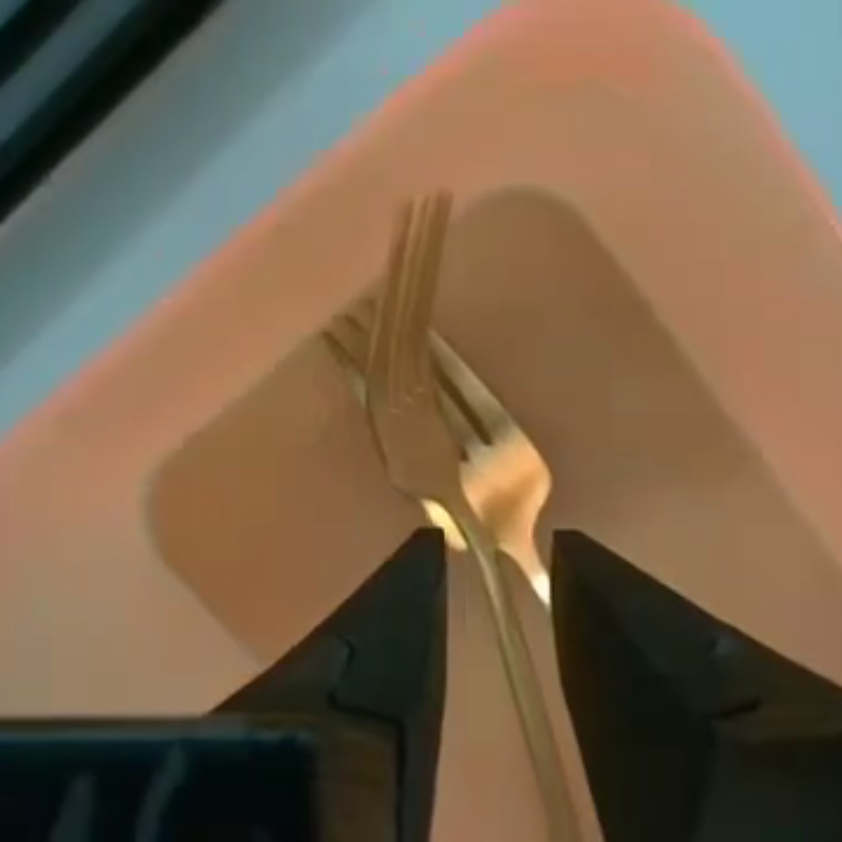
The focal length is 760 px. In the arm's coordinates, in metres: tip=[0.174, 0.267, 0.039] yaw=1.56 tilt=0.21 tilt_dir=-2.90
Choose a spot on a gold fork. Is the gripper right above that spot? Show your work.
Gold fork: at (408, 419)
Where the gripper would land: (497, 507)
Offset right in the image ≈ -0.017 m
Offset up in the image ≈ 0.016 m
Image right, in the arm's axes = (cos(yaw), sin(yaw)) = (cos(1.56), sin(1.56)) = (0.011, 1.000)
Image up, in the arm's axes = (-sin(yaw), cos(yaw)) = (-1.000, 0.011)
Move = offset right × image right + offset up × image up = -0.017 × (0.011, 1.000) + 0.016 × (-1.000, 0.011) = (-0.016, -0.017) m
Goal = tip + move = (0.174, 0.267) + (-0.016, -0.017) = (0.158, 0.250) m
Length of the move = √((-0.016)² + (-0.017)²) = 0.023 m
Lined up (within 0.02 m)? 0.023 ≥ 0.02, so no
